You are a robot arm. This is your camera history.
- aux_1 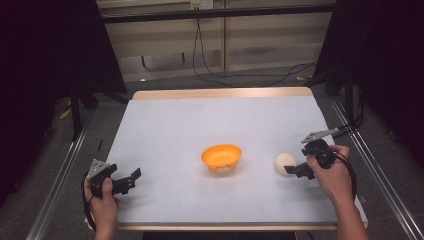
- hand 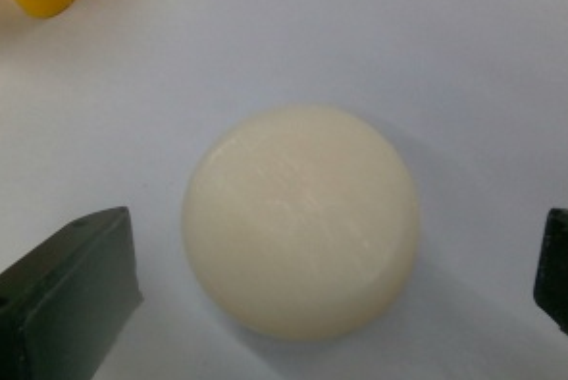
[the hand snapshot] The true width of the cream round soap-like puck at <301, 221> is 6.3 centimetres.
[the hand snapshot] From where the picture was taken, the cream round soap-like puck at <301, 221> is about 10.8 centimetres away.
